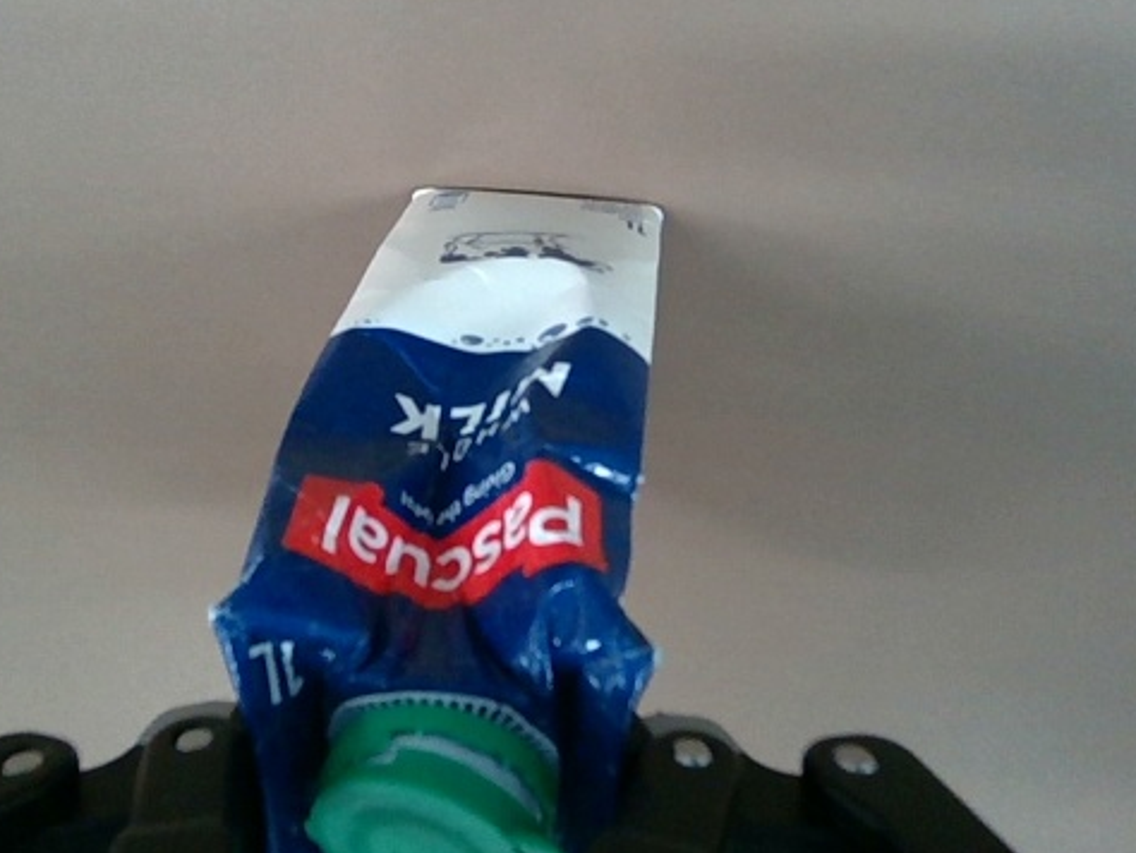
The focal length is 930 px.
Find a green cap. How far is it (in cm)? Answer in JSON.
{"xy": [434, 806], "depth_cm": 10.0}
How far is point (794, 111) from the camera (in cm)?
26.4
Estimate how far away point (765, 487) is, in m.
0.314
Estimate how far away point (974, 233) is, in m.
0.272
